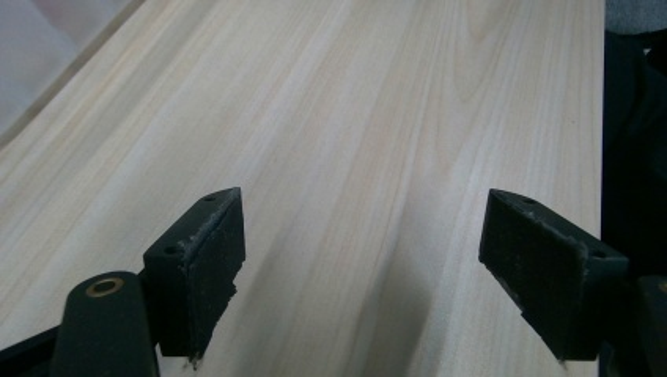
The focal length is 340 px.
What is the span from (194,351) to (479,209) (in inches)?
4.55

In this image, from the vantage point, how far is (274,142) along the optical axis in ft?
0.465

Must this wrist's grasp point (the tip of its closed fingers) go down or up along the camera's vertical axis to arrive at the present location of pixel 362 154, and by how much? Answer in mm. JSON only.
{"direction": "up", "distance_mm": 22}

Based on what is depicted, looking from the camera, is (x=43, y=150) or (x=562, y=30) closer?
(x=43, y=150)

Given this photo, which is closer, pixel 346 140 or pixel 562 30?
pixel 346 140

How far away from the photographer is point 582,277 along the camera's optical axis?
0.208ft

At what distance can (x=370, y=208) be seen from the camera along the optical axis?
135 millimetres

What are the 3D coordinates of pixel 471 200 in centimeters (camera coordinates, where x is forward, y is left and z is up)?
(14.1, -5.7, -0.5)

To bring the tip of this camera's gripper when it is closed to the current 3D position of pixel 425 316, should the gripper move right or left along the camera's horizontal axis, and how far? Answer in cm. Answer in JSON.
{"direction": "right", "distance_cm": 2.3}

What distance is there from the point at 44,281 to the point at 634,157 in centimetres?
32.6

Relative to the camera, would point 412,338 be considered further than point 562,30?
No

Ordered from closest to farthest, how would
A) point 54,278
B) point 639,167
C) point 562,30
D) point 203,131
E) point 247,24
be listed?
point 54,278 < point 203,131 < point 247,24 < point 562,30 < point 639,167

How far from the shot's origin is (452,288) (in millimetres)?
125

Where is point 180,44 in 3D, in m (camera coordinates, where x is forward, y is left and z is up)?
(0.157, 0.071, 0.067)

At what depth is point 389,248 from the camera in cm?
12.9

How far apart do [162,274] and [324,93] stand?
0.112m

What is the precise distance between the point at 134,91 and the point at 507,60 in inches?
7.03

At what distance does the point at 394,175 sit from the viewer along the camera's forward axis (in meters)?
0.142

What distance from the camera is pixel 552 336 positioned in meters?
0.071

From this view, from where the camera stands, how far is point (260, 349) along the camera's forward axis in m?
0.111

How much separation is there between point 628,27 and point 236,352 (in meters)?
1.673

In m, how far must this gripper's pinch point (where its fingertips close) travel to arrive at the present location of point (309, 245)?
0.026

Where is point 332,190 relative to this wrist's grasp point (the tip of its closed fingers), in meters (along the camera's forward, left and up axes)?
(0.022, 0.010, 0.007)

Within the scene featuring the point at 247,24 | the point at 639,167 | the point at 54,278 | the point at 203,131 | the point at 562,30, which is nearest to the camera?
the point at 54,278

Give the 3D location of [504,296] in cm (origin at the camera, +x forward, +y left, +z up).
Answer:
(12.6, -6.3, -4.0)

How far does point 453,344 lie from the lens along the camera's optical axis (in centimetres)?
11.8

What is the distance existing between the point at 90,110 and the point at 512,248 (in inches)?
6.31
